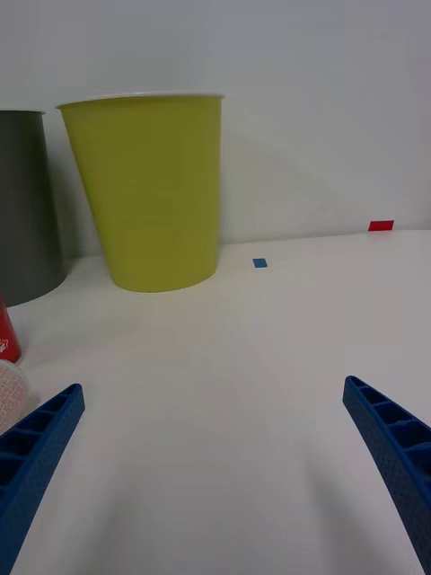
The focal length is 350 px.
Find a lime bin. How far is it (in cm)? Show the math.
Position in the image: (152, 189)
Opposite edges: (140, 96), (140, 291)
Apparent size = 291 - 96 = 195 px
Physical size ≈ 23.0 cm
Depth = focal length * physical size / apparent size = 350 * 23.0 / 195 = 41.3 cm
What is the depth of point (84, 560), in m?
0.181
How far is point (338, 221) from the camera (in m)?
0.629
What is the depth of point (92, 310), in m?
0.432
